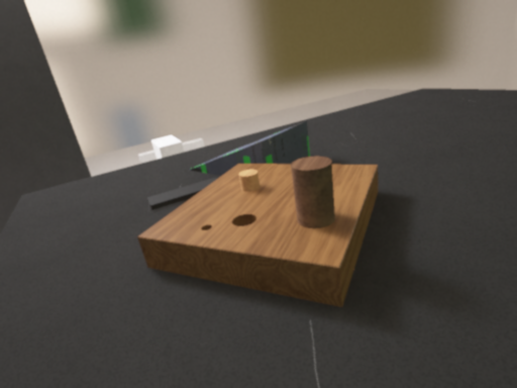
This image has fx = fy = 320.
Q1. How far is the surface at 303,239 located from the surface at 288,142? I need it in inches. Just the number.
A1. 8

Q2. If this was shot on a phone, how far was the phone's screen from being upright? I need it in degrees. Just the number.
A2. 23

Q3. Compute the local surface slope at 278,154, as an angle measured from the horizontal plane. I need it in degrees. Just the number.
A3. 90

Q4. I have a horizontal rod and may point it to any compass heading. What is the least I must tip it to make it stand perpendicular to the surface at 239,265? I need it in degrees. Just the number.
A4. 0

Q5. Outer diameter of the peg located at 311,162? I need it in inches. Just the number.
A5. 1

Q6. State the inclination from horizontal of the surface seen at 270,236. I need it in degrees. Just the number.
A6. 0

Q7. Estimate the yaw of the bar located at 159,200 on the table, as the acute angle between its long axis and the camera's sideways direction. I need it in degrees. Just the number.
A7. 25

